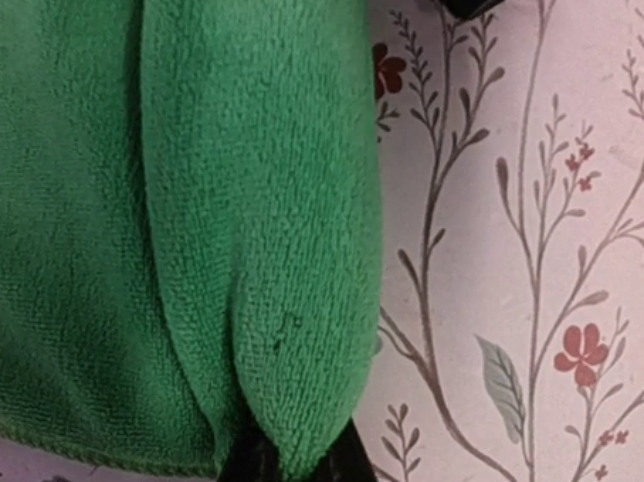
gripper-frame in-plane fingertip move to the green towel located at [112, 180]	Left 4 cm / up 4 cm
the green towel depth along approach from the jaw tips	3 cm
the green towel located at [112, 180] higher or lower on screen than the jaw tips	Higher
